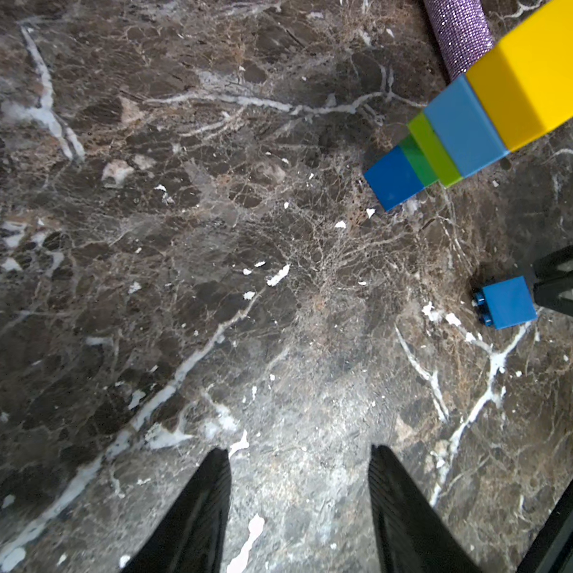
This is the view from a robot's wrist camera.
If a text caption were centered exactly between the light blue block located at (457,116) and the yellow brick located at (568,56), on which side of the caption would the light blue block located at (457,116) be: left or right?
Left.
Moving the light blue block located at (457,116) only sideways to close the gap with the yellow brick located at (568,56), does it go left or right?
Right.
